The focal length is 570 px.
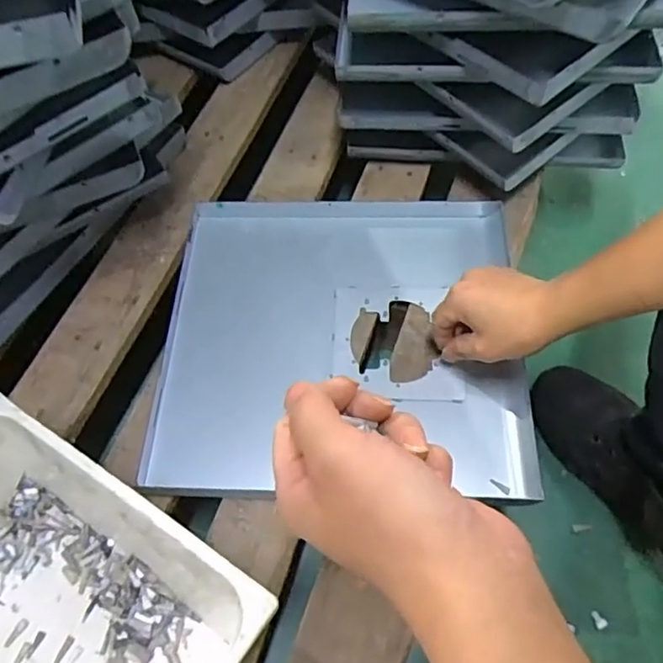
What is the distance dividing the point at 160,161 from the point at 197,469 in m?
0.348

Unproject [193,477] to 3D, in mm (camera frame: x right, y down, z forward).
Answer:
(-118, 125, 489)

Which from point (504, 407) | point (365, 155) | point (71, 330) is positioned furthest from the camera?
point (365, 155)

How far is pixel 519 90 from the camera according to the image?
0.537 m

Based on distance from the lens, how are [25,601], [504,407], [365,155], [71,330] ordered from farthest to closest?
[365,155] > [71,330] > [504,407] > [25,601]

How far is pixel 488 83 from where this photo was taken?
569 millimetres

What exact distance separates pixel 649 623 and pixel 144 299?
588 millimetres

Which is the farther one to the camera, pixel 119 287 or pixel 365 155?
pixel 365 155

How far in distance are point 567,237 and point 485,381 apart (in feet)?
1.043

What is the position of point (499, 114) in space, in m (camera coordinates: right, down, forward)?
(0.174, -0.225, 0.594)

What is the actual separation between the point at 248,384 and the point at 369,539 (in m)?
0.358

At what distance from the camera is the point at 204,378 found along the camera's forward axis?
0.560 meters

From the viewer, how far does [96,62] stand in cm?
43.6

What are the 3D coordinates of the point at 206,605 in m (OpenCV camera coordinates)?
(-0.100, 0.219, 0.458)

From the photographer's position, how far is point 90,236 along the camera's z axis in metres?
0.611

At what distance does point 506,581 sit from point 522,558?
19 millimetres

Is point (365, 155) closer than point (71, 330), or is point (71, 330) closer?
point (71, 330)

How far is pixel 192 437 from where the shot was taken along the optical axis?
0.518m

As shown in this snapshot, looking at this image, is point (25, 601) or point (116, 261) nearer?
point (25, 601)

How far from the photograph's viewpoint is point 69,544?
0.480 meters

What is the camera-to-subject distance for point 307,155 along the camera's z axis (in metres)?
0.704

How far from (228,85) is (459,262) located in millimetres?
393

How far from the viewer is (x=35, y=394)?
1.812ft
